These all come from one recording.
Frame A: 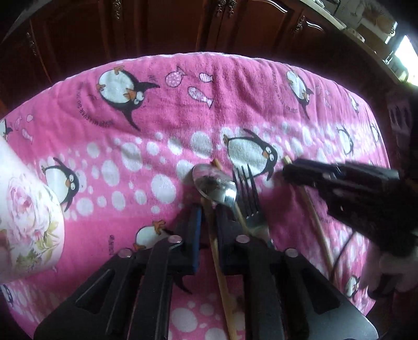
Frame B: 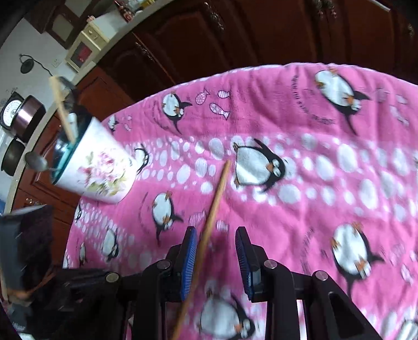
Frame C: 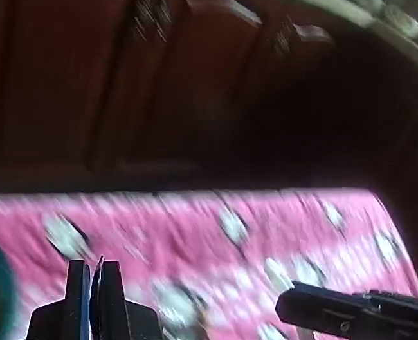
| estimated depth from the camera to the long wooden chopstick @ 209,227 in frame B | 6 in. |
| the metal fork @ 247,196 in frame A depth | 5 in. |
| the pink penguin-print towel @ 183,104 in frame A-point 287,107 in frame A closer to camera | The pink penguin-print towel @ 183,104 in frame A. |
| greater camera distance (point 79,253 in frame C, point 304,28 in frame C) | Point 304,28 in frame C. |
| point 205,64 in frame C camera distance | 41 in. |
